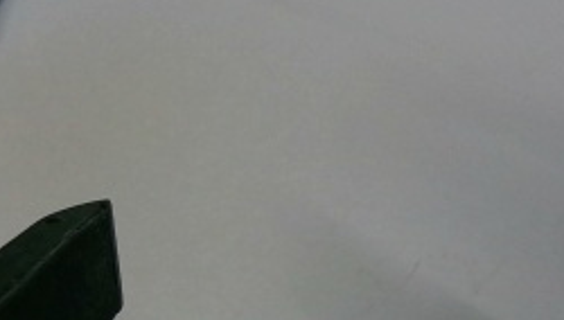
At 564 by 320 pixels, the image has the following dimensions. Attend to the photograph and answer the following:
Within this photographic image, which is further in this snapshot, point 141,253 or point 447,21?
point 447,21

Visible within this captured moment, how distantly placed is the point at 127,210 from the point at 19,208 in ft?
0.18

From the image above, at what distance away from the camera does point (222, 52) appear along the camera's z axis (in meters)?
0.25

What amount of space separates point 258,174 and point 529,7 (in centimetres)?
13.9

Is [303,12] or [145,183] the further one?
[303,12]

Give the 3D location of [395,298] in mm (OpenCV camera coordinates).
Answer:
(35, 42, 144)

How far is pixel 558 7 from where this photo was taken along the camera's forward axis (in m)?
0.21

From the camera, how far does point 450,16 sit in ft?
0.72

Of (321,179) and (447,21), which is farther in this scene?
(447,21)

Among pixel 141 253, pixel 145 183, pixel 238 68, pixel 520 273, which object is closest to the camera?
pixel 520 273

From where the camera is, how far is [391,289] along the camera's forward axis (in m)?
0.15

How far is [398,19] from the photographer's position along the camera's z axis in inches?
9.03

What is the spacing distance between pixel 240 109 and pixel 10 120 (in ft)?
0.42

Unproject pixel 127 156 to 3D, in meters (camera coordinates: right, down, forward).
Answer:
(-0.067, -0.001, 0.216)

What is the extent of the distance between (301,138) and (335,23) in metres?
0.07

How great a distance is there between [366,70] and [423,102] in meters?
0.03

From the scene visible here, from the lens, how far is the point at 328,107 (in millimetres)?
204

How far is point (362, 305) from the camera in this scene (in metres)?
0.15

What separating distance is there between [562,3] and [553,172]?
9.3 centimetres

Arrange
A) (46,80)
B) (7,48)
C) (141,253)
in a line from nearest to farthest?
1. (141,253)
2. (46,80)
3. (7,48)

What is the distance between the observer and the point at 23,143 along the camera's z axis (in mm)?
241

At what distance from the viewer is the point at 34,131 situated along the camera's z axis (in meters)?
0.24

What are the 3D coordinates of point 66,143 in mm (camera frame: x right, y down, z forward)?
(-100, -8, 233)
